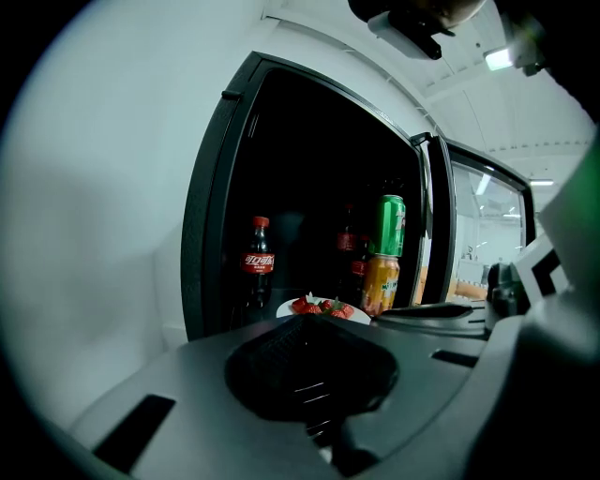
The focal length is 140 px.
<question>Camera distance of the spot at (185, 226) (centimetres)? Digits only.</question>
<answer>9.5</answer>
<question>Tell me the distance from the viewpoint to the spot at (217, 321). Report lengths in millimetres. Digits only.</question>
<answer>112</answer>
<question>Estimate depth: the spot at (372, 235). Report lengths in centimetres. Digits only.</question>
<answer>24.7</answer>
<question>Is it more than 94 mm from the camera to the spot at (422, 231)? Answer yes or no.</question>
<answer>Yes</answer>
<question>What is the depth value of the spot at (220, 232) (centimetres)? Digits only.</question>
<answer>10.6</answer>
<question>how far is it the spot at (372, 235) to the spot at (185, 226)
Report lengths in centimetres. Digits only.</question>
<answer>27.4</answer>
